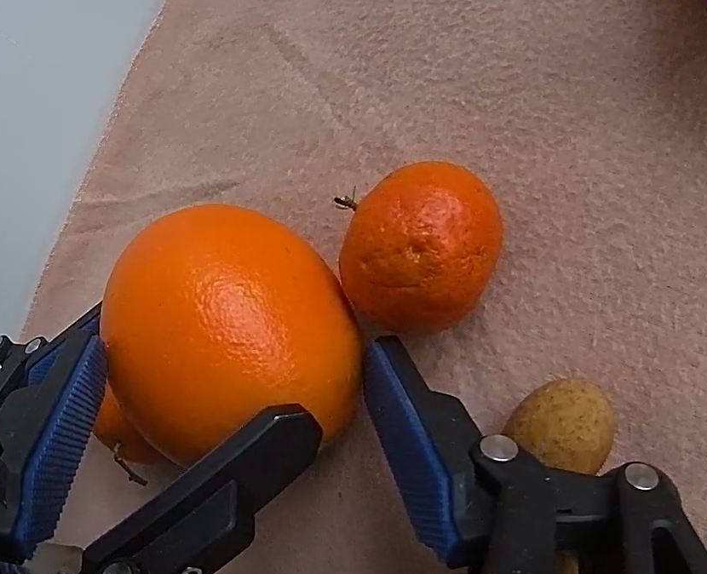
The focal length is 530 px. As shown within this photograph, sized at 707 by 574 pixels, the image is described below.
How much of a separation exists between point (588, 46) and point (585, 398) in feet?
0.29

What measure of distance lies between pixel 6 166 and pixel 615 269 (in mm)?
227

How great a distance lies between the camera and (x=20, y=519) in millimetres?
60

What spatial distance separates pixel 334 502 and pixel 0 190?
18.5 centimetres

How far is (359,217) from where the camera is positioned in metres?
0.11

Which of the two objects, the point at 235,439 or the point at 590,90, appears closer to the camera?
the point at 235,439

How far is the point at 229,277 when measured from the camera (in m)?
0.11

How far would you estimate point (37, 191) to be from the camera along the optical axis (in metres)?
0.20

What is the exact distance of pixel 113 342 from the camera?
4.42 inches

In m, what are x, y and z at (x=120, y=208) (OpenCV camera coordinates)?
(-0.099, -0.033, 0.207)

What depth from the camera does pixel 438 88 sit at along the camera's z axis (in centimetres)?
14.5

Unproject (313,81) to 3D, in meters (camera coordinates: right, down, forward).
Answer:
(-0.012, -0.070, 0.170)

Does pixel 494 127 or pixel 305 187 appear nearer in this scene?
pixel 494 127

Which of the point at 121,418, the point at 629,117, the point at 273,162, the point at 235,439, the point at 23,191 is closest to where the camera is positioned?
the point at 235,439

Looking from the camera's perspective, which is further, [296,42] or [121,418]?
[296,42]

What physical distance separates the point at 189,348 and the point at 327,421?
35 millimetres

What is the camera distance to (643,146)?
0.11 m

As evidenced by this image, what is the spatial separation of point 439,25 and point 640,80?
0.07 meters

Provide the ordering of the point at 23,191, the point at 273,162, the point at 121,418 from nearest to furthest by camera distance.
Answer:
the point at 121,418
the point at 273,162
the point at 23,191

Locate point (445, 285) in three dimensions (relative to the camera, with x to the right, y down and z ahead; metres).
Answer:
(0.019, 0.000, 0.108)

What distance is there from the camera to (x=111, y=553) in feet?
0.27

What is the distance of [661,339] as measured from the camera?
10.7 centimetres

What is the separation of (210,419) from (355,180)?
0.08 m
